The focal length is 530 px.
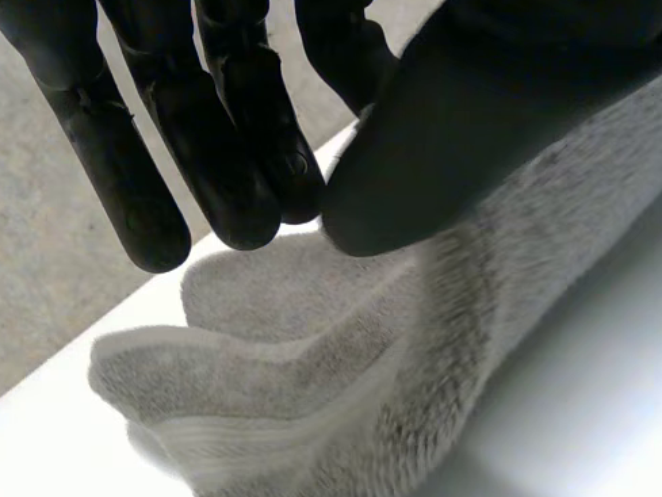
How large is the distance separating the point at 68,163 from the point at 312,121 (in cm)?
33.4

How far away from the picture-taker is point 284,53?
29.15 inches

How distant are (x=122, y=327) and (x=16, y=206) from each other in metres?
0.194

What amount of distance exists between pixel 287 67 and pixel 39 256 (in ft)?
1.353

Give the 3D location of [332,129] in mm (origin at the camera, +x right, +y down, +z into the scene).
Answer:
(2, -176, 790)

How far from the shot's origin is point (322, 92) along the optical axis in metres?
0.776

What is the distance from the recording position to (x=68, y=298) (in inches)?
25.88

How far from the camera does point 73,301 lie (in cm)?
66.1

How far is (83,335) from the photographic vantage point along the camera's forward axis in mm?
656

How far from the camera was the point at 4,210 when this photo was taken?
61.3 centimetres

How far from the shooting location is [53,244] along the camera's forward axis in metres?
0.642

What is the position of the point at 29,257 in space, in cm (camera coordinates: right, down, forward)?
(-36.9, 1.1, 63.1)

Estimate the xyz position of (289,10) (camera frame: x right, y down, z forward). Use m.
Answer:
(-0.058, -0.331, 0.736)

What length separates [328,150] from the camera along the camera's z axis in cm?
75.1

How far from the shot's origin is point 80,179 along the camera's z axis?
0.645 metres
